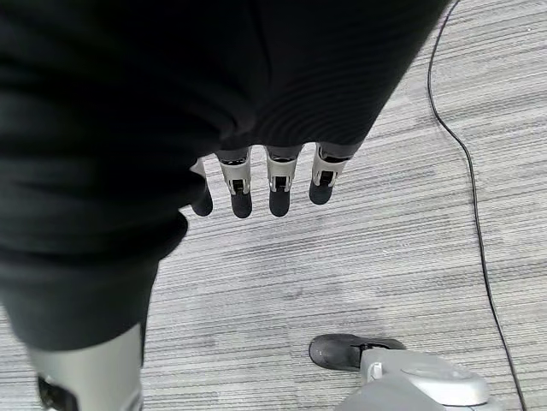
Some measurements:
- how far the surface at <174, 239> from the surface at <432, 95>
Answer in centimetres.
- Estimated: 76.9 centimetres.
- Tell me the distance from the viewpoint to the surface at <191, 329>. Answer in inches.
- About 24.1 inches from the camera.
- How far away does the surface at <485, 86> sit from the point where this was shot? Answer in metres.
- Maybe 0.615 metres.
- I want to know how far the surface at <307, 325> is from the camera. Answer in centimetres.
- It's about 56.4 centimetres away.
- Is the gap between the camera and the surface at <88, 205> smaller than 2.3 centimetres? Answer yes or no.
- No
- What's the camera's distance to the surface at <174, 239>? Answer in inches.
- The depth is 2.7 inches.
